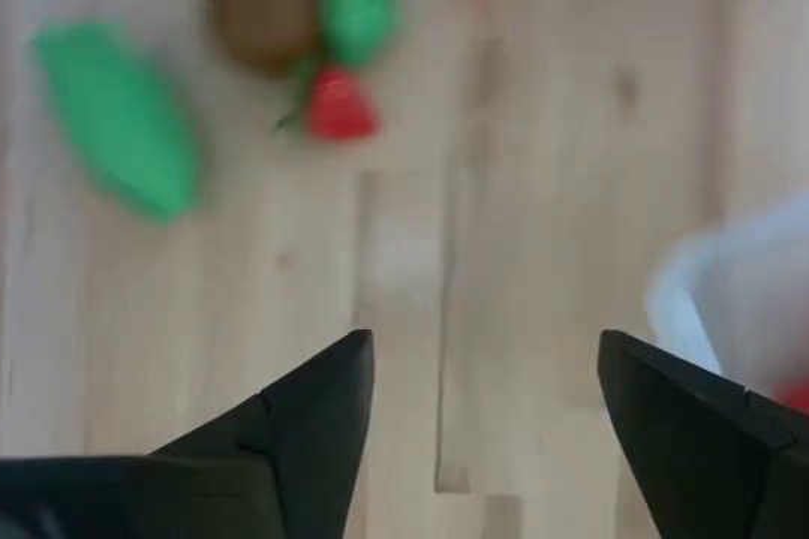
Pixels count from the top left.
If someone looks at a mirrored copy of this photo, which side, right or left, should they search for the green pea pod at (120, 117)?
Right
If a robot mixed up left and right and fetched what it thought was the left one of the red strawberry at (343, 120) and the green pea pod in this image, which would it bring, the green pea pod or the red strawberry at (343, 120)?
The red strawberry
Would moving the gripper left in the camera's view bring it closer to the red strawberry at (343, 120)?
Yes
